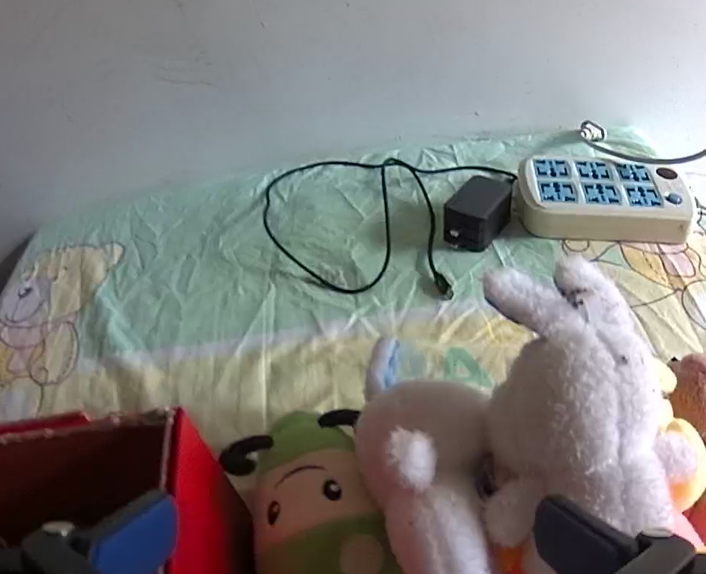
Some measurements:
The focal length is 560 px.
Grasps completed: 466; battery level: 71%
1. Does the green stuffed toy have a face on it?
Yes, the green toy has a face with dark eyes.
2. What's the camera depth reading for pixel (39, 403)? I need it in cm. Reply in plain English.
Maybe 42.6 cm.
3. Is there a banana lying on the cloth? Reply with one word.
No
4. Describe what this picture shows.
A black adapter with a cable and a power strip with blue sockets lie on a patterned cloth, with several plush toys and an open red box in front of them.
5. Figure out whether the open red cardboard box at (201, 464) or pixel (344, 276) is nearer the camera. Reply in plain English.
The open red cardboard box at (201, 464) is closest.
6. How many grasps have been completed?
466 grasps
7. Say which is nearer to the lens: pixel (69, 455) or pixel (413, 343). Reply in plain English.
Pretty sure it's pixel (69, 455).
